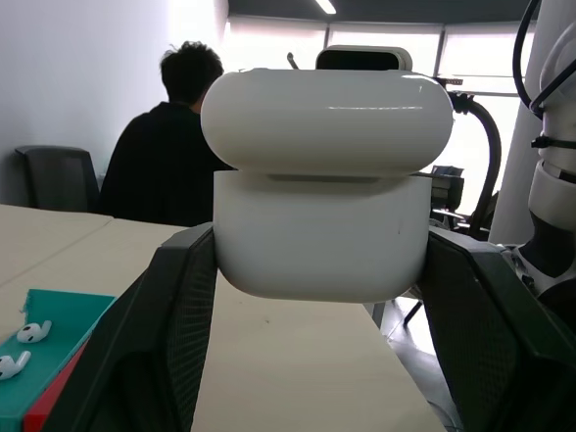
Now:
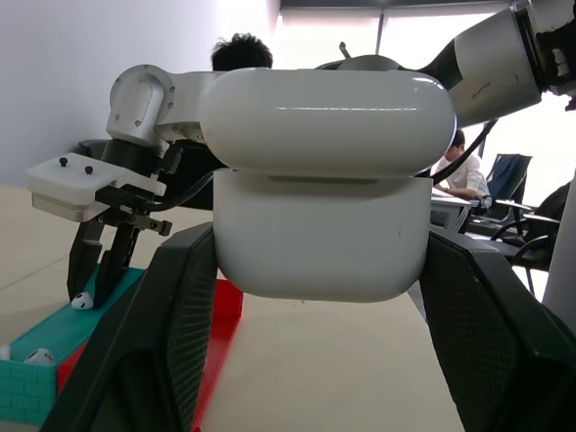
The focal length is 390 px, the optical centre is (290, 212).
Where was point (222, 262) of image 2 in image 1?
on the gripper
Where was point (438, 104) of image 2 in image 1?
on the gripper
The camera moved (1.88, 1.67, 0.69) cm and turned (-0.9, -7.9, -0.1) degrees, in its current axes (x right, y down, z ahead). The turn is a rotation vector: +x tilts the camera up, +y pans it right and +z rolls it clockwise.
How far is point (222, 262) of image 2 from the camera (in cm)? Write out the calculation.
In image 1: it moves with the camera, so can't triangulate
Depth: about 9.0 cm
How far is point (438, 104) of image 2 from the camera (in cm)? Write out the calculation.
In image 1: it moves with the camera, so can't triangulate
Depth: about 7.4 cm
